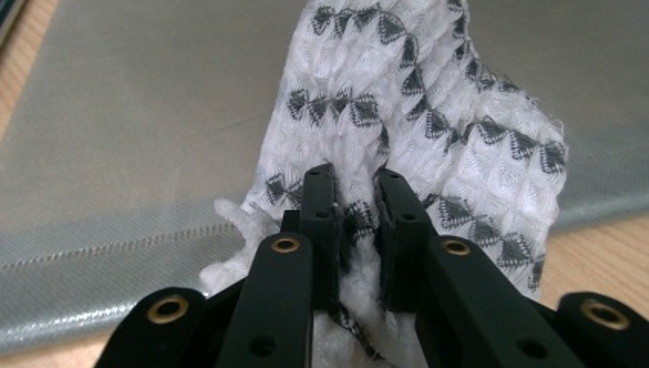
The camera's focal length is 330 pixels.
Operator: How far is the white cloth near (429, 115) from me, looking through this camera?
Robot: Roughly 10.3 centimeters.
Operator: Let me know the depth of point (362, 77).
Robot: Roughly 10.1 centimeters.
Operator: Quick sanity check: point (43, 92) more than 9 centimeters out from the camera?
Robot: Yes.
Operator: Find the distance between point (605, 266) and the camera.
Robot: Roughly 11.8 centimeters.
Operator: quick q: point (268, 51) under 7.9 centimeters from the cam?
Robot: No.
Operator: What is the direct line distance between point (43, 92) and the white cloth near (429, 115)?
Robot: Roughly 17.9 centimeters.
